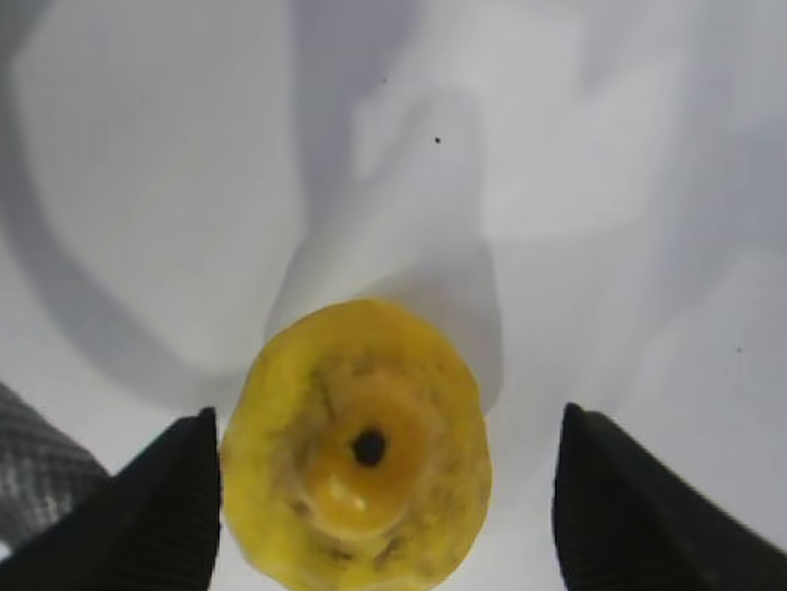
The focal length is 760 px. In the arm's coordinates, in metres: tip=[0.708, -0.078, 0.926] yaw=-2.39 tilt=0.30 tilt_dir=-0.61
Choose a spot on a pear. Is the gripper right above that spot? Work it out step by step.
Pear: pixel (357, 450)
Where the gripper would land: (390, 416)
Error right in the picture ≈ -0.005 m
Error up in the picture ≈ -0.006 m
Picture right, in the arm's axes = (cos(yaw), sin(yaw)) = (cos(-2.39), sin(-2.39)) = (-0.731, -0.683)
Picture up, in the arm's axes = (-sin(yaw), cos(yaw)) = (0.683, -0.731)
Move = error right × picture right + error up × picture up = -0.005 × (-0.731, -0.683) + (-0.006) × (0.683, -0.731) = (0.000, 0.008) m
Goal = tip + move = (0.708, -0.078) + (0.000, 0.008) = (0.708, -0.070) m
Distance to move = √(0.000² + 0.008²) = 0.008 m
Lined up (within 0.02 m)? 0.008 < 0.02, so yes
